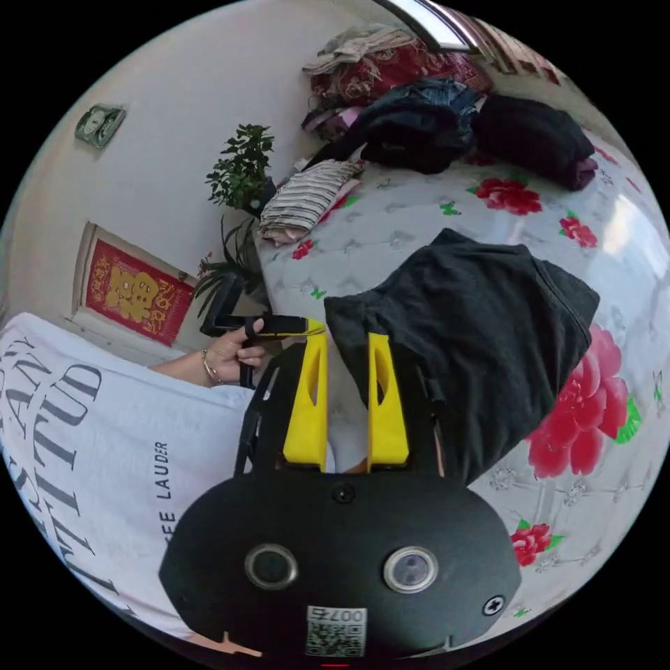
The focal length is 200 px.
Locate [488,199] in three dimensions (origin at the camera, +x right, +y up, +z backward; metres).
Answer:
(0.410, 0.386, -0.346)

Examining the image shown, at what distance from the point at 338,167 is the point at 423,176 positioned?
417mm

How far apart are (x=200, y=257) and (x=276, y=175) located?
0.935 metres

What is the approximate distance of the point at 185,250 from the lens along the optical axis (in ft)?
4.149

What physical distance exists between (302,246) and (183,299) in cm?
157.6

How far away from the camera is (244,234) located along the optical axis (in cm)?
143.2

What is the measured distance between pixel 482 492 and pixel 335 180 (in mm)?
1081

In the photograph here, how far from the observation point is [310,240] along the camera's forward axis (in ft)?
2.348

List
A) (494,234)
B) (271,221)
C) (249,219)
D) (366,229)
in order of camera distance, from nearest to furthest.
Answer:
1. (494,234)
2. (366,229)
3. (271,221)
4. (249,219)

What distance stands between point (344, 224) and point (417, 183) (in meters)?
0.303

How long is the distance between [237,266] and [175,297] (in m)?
0.723

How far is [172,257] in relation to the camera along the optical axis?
123.5 centimetres

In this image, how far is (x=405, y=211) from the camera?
495 mm

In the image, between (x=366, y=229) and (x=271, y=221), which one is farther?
(x=271, y=221)

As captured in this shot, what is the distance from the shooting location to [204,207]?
1.120 m

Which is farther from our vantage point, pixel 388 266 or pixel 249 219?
pixel 249 219

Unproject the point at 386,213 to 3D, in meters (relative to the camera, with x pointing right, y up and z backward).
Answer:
(0.161, 0.407, -0.533)

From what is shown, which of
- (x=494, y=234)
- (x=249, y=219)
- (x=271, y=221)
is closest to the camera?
(x=494, y=234)

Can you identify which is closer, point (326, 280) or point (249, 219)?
point (326, 280)

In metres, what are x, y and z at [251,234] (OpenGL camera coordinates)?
(-0.692, 0.883, -1.385)

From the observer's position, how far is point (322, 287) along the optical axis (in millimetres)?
577

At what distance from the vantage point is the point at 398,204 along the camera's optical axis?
0.521 meters

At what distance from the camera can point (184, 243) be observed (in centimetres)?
122.7
